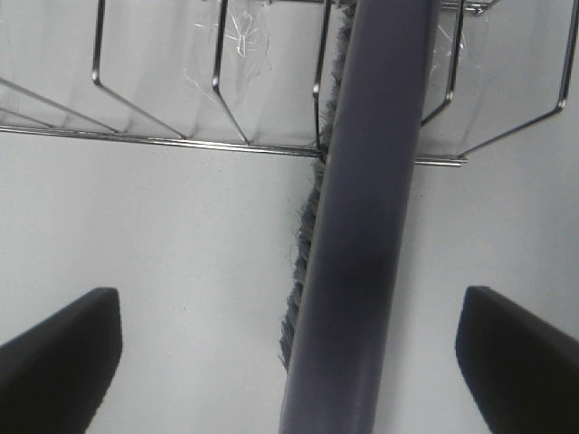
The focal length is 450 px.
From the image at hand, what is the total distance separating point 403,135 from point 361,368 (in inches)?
3.00

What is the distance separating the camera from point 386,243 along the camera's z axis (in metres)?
0.148

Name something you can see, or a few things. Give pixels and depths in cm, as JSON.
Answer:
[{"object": "rack", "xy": [218, 108], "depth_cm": 25.4}, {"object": "brush handle", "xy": [362, 226], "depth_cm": 14.7}]

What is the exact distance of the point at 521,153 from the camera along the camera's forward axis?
242mm

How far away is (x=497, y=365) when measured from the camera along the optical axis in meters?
0.102

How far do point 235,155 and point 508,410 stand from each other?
0.620 ft

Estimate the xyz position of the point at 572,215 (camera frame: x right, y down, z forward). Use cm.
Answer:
(14.9, 0.8, 24.2)

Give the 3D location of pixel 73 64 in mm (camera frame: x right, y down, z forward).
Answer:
(-122, -77, 258)

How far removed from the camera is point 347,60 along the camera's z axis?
6.48 inches

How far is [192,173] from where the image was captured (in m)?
0.256

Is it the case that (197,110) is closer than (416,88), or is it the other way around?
(416,88)

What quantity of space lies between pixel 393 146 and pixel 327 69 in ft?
0.382

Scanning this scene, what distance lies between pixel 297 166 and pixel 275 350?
0.104 m

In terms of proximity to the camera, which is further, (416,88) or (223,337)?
(223,337)

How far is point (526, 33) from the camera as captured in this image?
0.240 m

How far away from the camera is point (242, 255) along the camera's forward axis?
0.842 feet

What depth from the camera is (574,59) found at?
239 mm
